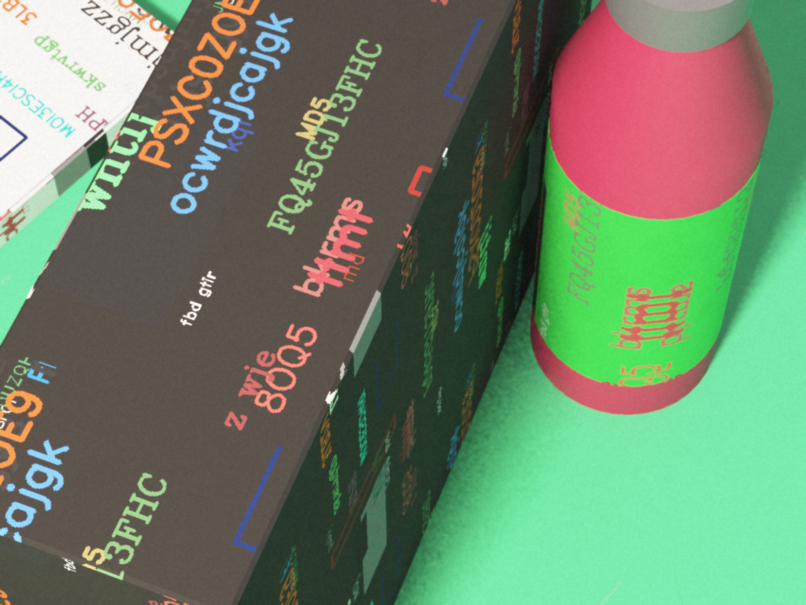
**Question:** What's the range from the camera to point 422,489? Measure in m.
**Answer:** 0.512 meters

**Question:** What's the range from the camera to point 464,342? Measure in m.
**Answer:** 0.501 meters

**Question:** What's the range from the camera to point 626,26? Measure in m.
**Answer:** 0.440 meters

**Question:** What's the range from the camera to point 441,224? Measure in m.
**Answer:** 0.431 meters

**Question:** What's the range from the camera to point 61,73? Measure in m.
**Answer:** 0.594 meters

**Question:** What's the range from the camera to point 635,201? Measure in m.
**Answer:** 0.471 meters

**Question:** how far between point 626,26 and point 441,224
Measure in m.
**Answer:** 0.055 meters

